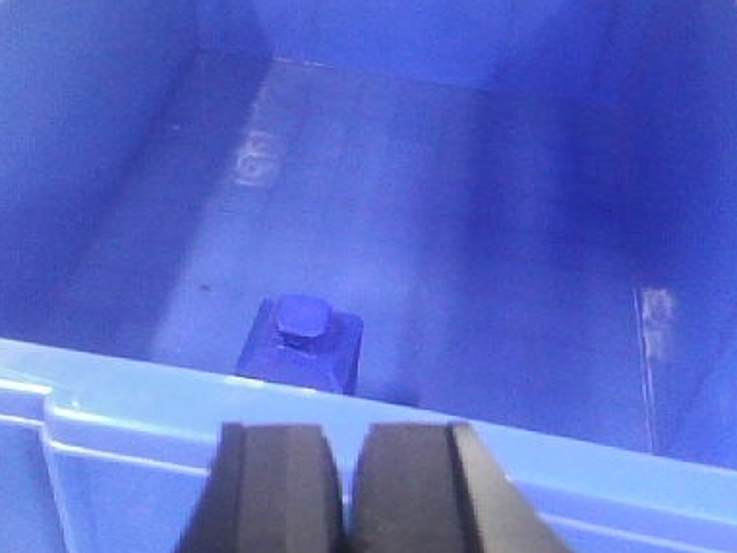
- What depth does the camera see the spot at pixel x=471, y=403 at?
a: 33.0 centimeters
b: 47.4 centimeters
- b
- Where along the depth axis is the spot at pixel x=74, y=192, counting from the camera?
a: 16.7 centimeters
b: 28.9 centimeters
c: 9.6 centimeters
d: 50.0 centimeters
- d
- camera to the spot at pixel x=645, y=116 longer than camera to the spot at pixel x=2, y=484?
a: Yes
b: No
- a
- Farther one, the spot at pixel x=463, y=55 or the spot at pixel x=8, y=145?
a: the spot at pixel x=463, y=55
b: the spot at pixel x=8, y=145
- a
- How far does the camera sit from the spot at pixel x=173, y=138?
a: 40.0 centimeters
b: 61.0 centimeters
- b
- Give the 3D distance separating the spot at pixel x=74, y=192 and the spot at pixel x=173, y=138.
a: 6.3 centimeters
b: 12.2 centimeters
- b
